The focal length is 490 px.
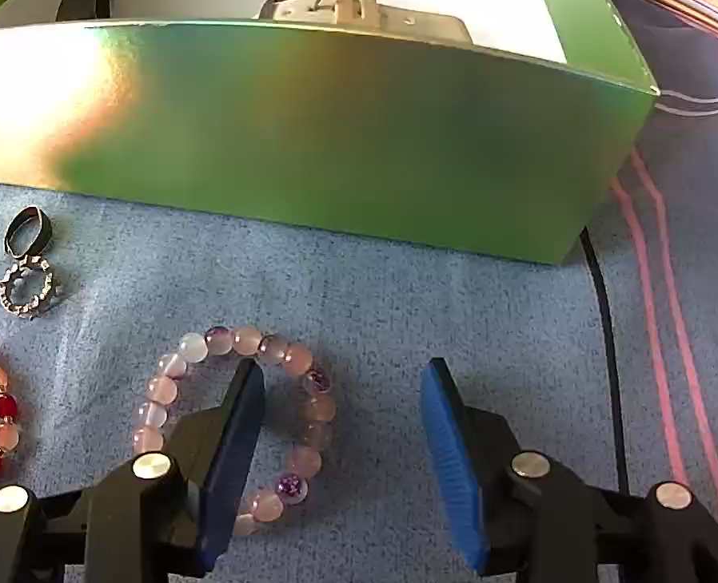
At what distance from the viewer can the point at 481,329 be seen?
0.14 m

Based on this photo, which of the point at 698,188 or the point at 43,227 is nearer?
the point at 43,227

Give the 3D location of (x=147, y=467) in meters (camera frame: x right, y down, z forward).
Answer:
(-0.035, 0.030, 0.073)

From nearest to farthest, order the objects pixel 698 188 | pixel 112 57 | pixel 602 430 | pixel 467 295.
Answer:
pixel 112 57 < pixel 602 430 < pixel 467 295 < pixel 698 188

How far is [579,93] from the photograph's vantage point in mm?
97

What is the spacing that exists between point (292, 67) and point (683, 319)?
14.9 centimetres

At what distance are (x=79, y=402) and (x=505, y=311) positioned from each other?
12.9 centimetres

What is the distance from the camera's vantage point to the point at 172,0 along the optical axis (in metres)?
0.23

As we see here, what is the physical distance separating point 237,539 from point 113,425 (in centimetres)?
4.6

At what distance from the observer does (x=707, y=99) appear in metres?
0.21

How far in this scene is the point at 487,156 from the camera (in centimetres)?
11.9

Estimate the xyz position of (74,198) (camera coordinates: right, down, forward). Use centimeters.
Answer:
(-10.5, -3.3, 15.8)

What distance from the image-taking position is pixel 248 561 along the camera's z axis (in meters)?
0.10

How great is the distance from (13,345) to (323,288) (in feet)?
0.33

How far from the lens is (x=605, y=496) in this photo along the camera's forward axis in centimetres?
7.4

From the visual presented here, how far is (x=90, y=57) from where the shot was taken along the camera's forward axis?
10.3cm
